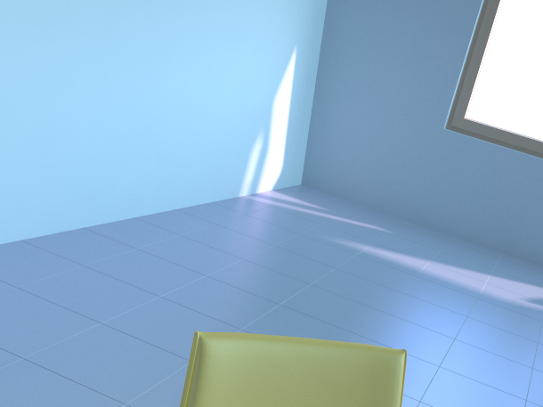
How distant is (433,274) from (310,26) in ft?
6.74

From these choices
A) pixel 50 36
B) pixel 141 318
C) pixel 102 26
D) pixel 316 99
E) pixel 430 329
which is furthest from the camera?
pixel 316 99

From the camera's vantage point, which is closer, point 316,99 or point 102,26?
point 102,26

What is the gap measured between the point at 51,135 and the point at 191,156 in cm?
116

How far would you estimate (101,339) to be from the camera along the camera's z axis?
2634 millimetres

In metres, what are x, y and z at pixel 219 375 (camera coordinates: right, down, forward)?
(-0.07, 0.24, 1.11)

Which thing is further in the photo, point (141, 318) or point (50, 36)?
point (50, 36)

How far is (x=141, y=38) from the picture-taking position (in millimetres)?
3567

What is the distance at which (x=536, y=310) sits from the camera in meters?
4.26

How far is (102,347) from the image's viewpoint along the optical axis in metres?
2.58

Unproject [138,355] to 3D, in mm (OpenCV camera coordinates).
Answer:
(-419, 482, 2586)

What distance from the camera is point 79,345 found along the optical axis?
256 cm

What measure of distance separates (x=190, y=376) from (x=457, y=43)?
470cm

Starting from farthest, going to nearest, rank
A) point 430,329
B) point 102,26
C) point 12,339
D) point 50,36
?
point 430,329 → point 102,26 → point 50,36 → point 12,339

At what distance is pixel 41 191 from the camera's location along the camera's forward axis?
3.33 meters

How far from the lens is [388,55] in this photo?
5573 millimetres

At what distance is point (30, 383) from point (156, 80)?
186 centimetres

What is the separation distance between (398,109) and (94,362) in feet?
11.9

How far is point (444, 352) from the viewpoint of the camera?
329 centimetres

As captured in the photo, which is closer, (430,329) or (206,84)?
(430,329)

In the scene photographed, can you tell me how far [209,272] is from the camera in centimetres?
351

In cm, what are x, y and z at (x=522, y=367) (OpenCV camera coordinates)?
(107, 70, 334)

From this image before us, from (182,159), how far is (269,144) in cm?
106
